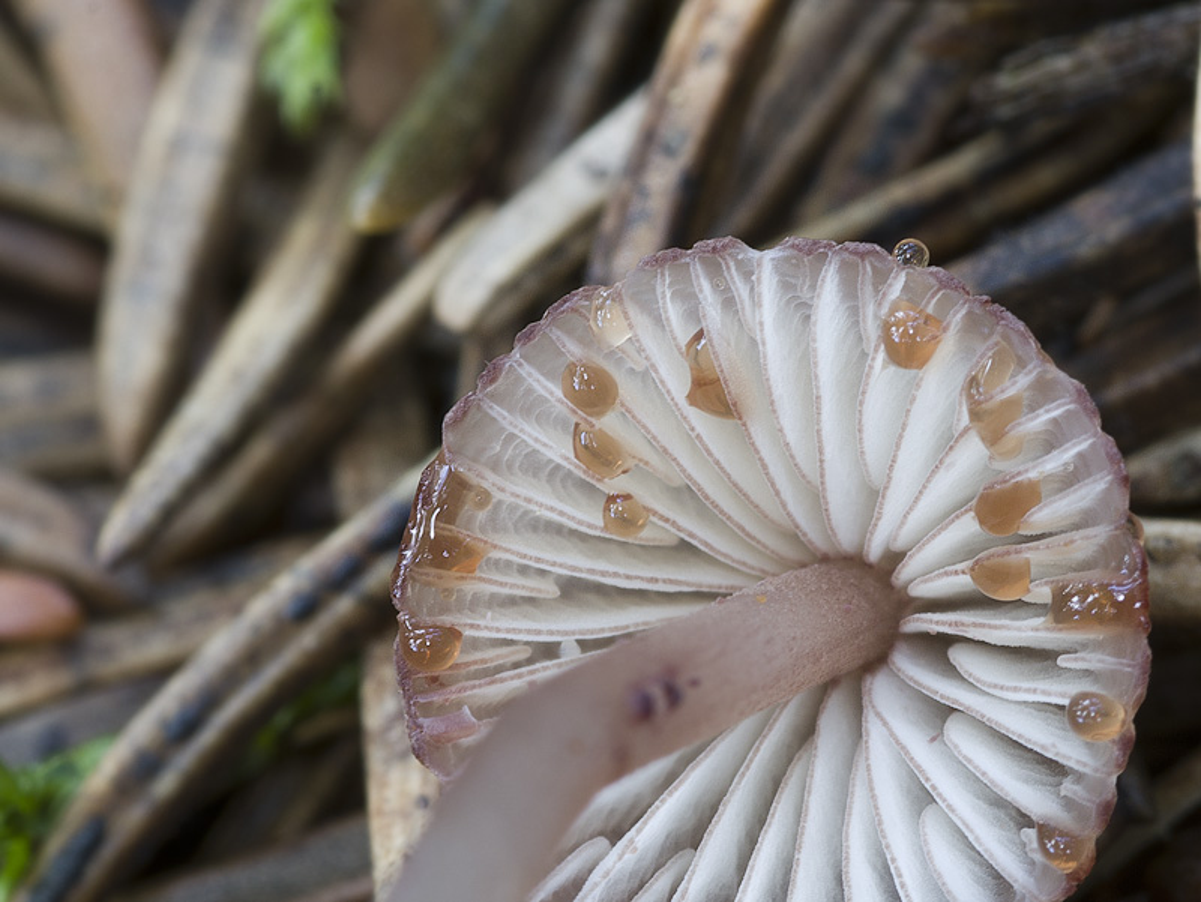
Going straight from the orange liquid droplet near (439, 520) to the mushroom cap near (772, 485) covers 0.2 inches.
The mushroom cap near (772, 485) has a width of 0.4 inches.
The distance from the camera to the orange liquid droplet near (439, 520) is 1.0 inches.
